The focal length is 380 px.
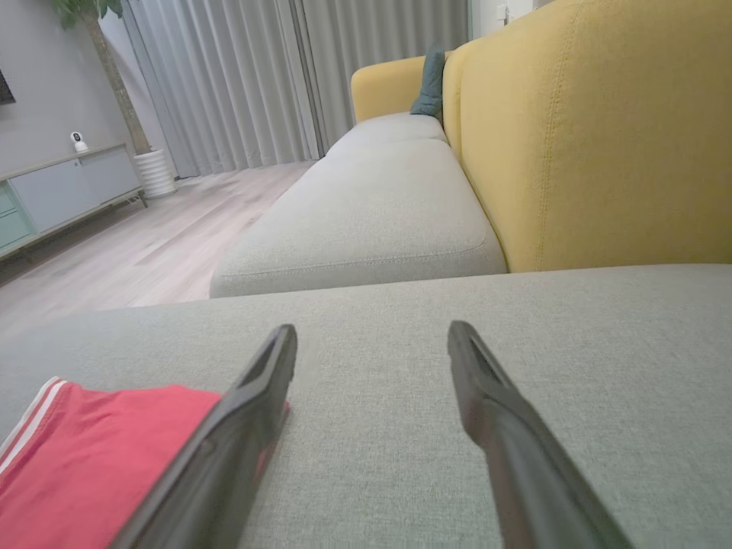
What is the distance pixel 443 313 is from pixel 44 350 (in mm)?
521

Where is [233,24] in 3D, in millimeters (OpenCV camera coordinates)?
(-1163, -2198, 3424)

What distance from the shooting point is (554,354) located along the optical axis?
1.010ft

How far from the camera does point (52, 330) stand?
0.539 m

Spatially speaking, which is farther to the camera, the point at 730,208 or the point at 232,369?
the point at 730,208

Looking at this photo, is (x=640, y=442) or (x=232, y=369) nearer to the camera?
(x=640, y=442)

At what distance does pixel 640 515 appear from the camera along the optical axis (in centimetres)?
19.1

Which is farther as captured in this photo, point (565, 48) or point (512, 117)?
point (512, 117)

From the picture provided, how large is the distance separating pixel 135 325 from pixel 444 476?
457 millimetres

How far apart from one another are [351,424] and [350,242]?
1.502ft

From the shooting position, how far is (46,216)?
220.7 centimetres

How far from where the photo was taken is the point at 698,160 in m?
0.466

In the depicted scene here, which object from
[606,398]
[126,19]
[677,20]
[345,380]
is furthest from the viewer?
[126,19]

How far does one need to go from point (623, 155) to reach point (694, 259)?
0.653 ft

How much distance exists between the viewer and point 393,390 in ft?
0.975

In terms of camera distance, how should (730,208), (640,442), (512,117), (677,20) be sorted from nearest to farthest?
(640,442) → (677,20) → (730,208) → (512,117)

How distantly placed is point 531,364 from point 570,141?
1.086 ft

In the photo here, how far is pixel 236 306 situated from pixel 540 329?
1.214ft

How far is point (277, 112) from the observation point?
3704 millimetres

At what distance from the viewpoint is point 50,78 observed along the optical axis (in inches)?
106.73

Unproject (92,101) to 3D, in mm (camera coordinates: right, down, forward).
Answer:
(-2194, -1393, 3057)

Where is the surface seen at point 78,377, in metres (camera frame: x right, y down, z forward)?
(-0.314, 0.112, 0.396)

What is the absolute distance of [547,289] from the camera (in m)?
0.416
